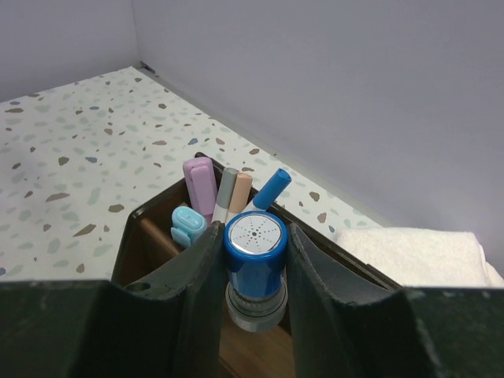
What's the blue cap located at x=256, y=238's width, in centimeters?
2.3 cm

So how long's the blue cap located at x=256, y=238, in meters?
0.039 m

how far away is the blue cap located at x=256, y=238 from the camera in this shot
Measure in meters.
0.127 m

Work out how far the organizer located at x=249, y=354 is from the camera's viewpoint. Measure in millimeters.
213 mm

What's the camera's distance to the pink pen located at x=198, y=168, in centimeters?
23.8 cm

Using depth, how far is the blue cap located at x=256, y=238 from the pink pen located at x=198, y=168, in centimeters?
12.6 cm

